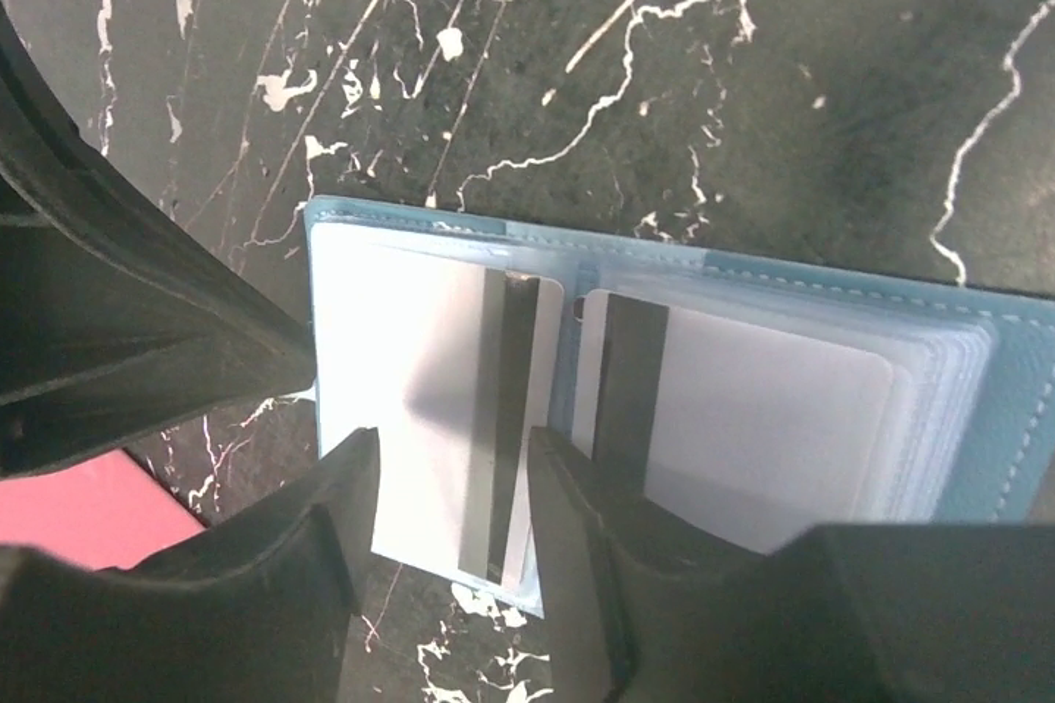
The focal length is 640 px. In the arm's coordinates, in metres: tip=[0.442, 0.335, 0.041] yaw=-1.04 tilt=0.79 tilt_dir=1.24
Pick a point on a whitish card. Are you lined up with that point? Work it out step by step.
Whitish card: at (404, 369)
Going straight down, the gripper lands at: (464, 412)
Error right in the image ≈ -0.018 m
Error up in the image ≈ 0.008 m
Image right, in the arm's axes = (cos(yaw), sin(yaw)) = (cos(-1.04), sin(-1.04)) = (0.506, -0.862)
Image up, in the arm's axes = (-sin(yaw), cos(yaw)) = (0.862, 0.506)
Move = error right * image right + error up * image up = -0.018 * (0.506, -0.862) + 0.008 * (0.862, 0.506) = (-0.002, 0.020) m
New position = tip + move = (0.442, 0.335) + (-0.002, 0.020) = (0.440, 0.355) m
Distance to move = sqrt((-0.002)^2 + 0.020^2) = 0.02010 m
Lined up (within 0.02 m)? 0.02010 >= 0.02, so no
